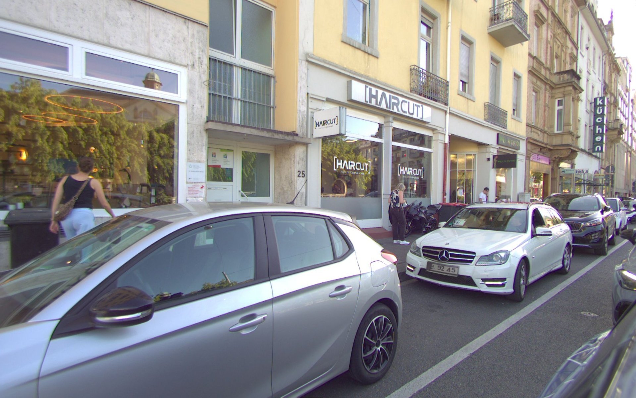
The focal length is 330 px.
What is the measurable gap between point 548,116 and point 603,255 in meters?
15.0

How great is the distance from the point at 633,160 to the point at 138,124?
2696 inches

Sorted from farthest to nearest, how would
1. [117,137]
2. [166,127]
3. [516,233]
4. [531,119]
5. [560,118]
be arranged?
[560,118] > [531,119] > [117,137] > [166,127] > [516,233]

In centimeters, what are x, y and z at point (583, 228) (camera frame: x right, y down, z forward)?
(699, 83, 854)

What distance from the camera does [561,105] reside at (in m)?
21.1

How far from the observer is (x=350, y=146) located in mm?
16195

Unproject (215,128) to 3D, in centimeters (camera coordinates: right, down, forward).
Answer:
(-192, -124, 643)

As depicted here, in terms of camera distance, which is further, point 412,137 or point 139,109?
point 412,137

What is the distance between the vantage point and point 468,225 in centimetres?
630

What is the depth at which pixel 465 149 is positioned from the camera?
601 inches

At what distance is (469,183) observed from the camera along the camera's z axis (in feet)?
55.4

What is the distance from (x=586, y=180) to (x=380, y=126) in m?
24.9

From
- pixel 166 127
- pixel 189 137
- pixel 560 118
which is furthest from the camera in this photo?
pixel 560 118

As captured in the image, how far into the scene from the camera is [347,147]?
16.1 meters

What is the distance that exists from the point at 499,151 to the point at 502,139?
600 millimetres

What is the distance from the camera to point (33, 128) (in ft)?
40.2

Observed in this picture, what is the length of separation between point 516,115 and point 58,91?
18.8 m

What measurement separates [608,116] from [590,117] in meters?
8.47

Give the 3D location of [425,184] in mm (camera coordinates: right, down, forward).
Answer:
(4131, -374, 12194)

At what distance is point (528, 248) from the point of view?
16.4 feet

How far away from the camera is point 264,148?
8.16 meters

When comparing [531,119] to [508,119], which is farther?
[531,119]

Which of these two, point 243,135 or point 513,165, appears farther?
point 513,165
